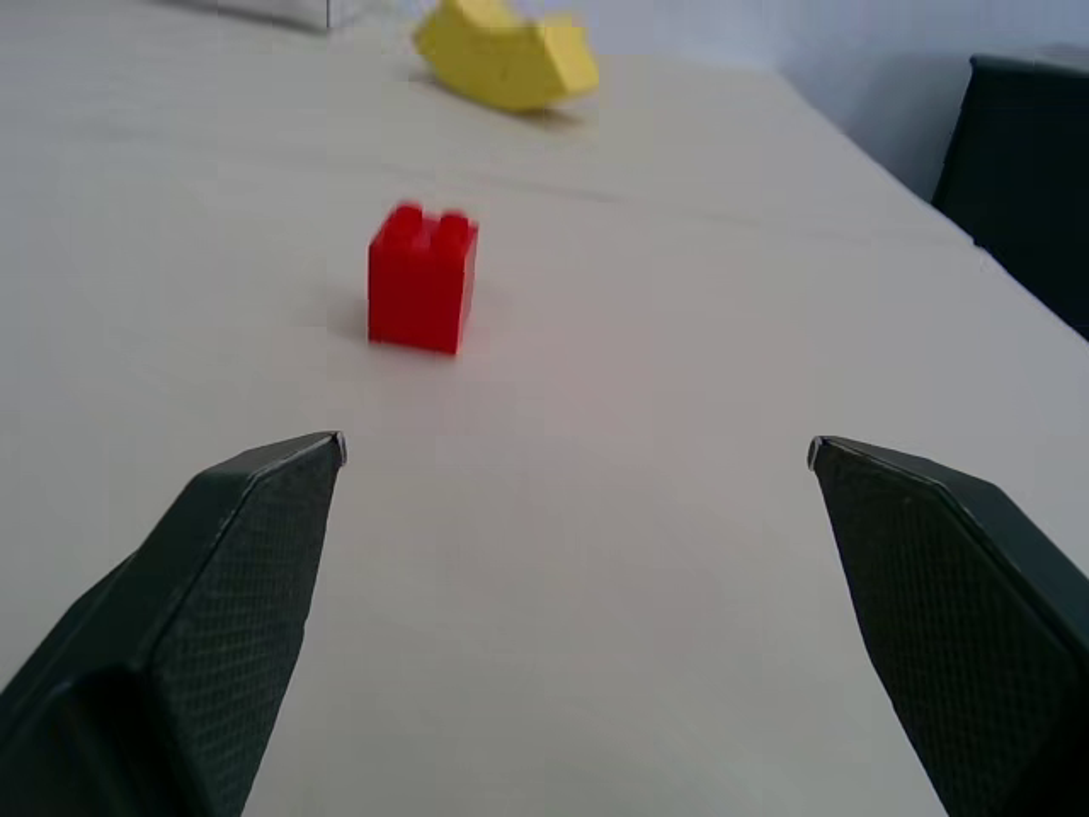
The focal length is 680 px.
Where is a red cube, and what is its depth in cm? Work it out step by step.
Position in the image: (422, 279)
Edge pixels: (409, 346), (428, 211)
Size in pixels = sqrt((428 - 409)^2 + (346 - 211)^2) = 136 px
Actual size ≈ 4.8 cm
Depth = focal length * actual size / size in pixels = 680 * 4.8 / 136 = 24.0 cm
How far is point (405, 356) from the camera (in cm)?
22.8
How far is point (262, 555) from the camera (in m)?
0.07
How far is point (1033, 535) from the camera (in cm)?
6.5
